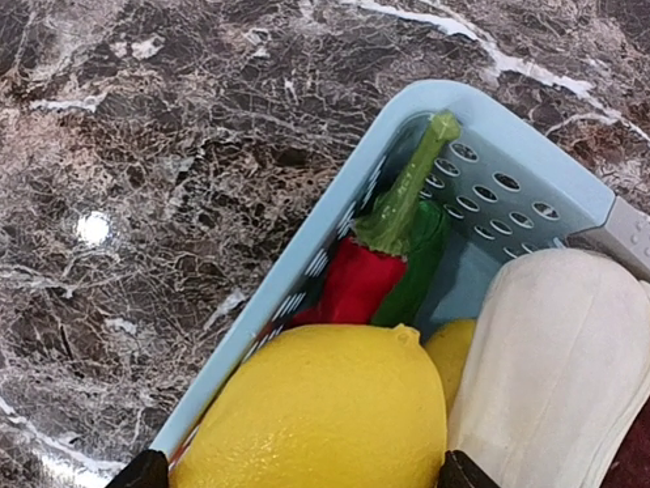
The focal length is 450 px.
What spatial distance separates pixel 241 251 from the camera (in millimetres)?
186

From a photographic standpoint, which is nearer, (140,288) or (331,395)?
(331,395)

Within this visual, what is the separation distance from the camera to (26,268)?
183 millimetres

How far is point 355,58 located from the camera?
0.627 feet

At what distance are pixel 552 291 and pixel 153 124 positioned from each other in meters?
0.17

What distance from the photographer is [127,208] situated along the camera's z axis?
18.6 centimetres

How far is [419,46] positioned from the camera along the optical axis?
19.2 cm

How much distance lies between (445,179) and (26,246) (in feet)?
0.62

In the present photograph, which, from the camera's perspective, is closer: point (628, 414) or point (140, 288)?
point (628, 414)

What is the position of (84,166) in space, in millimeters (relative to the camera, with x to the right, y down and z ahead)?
(-112, -36, 186)

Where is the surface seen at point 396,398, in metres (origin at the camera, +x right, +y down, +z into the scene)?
(0.016, 0.033, 0.091)

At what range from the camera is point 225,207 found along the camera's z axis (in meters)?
0.19

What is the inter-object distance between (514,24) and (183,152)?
17.3 centimetres

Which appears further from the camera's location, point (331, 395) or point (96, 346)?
point (96, 346)

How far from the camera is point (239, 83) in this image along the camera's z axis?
0.19 m

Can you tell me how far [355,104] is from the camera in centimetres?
19.0

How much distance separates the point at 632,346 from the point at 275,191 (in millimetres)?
144

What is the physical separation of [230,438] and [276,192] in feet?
0.39

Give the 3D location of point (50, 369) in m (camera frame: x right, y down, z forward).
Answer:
(-0.131, 0.060, 0.181)

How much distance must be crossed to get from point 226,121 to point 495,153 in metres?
0.12

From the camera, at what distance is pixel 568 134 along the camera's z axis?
191mm
